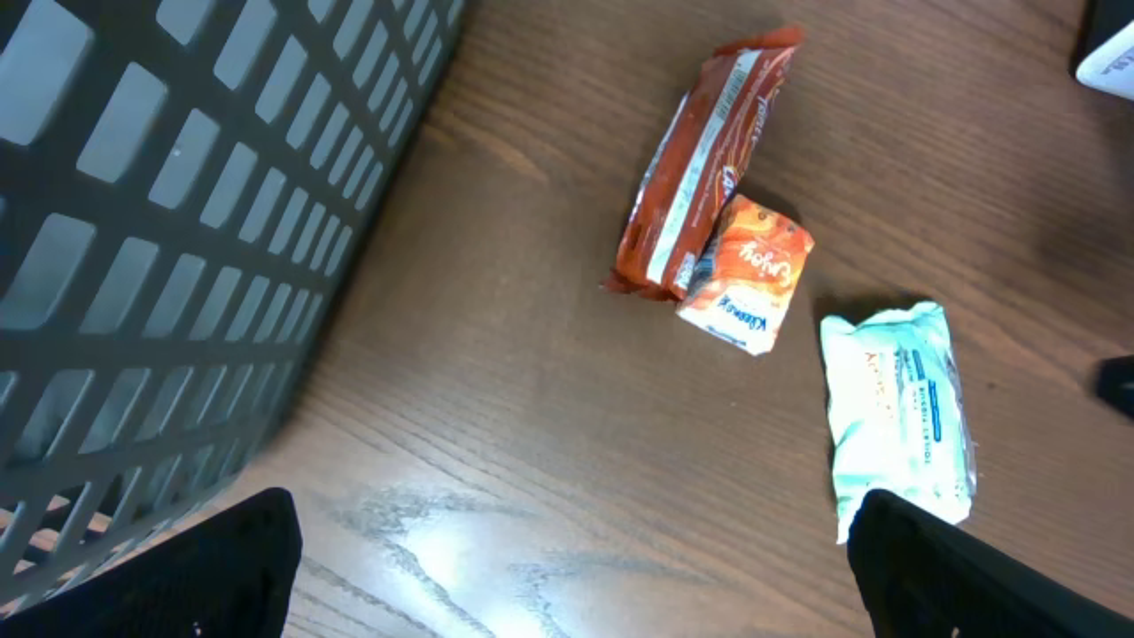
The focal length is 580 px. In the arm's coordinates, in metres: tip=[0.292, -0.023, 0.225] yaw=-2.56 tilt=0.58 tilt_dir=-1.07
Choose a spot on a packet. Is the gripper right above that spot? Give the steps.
Packet: pixel (895, 410)
Going straight down, the gripper lands at: (548, 427)
Offset right in the picture ≈ 0.187 m
Offset up in the picture ≈ 0.011 m
Picture right, in the arm's axes = (cos(yaw), sin(yaw)) = (cos(-2.56), sin(-2.56)) = (-0.836, -0.549)
Picture up, in the arm's axes = (-sin(yaw), cos(yaw)) = (0.549, -0.836)
Move = offset right * picture right + offset up * picture up = 0.187 * (-0.836, -0.549) + 0.011 * (0.549, -0.836) = (-0.150, -0.112) m
Target = tip + move = (0.292, -0.023) + (-0.150, -0.112) = (0.142, -0.135) m
Distance to move = sqrt((-0.150)^2 + (-0.112)^2) = 0.187 m
Lined up (within 0.02 m)? 0.187 >= 0.02, so no
